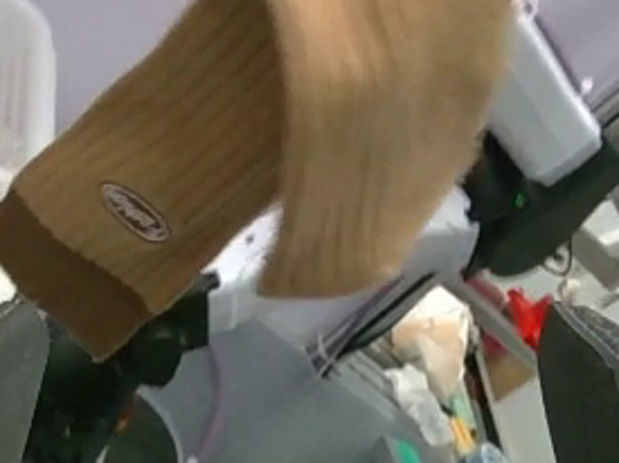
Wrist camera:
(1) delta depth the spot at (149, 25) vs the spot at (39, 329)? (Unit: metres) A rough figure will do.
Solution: 0.65 meters
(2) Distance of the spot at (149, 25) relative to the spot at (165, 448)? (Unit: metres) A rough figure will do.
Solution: 0.38 meters
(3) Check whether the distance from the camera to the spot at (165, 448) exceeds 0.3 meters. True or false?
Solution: true
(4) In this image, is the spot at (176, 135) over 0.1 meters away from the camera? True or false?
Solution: true
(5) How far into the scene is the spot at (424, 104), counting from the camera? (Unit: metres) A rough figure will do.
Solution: 0.22 meters
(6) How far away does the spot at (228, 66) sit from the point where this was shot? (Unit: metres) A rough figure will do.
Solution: 0.21 meters
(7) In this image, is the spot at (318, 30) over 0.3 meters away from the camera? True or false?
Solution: false
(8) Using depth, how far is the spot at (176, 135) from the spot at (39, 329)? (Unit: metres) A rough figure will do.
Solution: 0.08 meters
